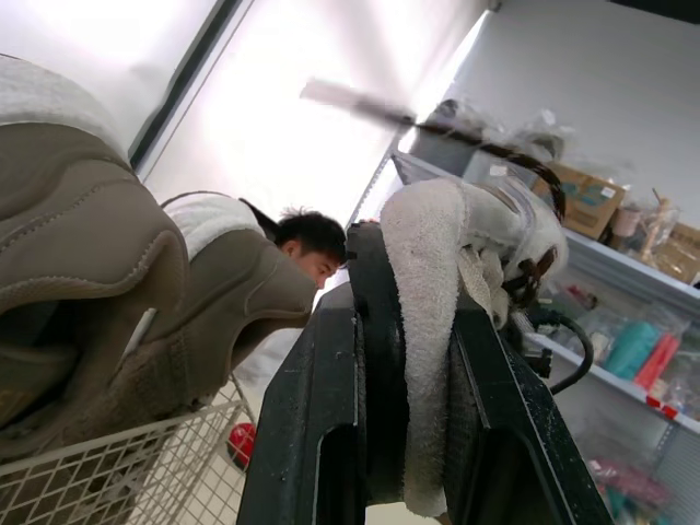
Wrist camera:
The actual distance between the point at x=56, y=469 and the point at x=356, y=259 is close to 0.179 m.
The depth of the point at x=114, y=403 exceeds that of the point at x=23, y=225 by 0.110 m.
The point at x=544, y=443 appears at a camera distance of 0.057 m.
The camera is separated from the point at x=56, y=469 by 0.178 m.
The photo places the point at x=141, y=393 at a depth of 0.232 m.
The z-distance from the camera to the point at x=356, y=259 is 0.087 m.
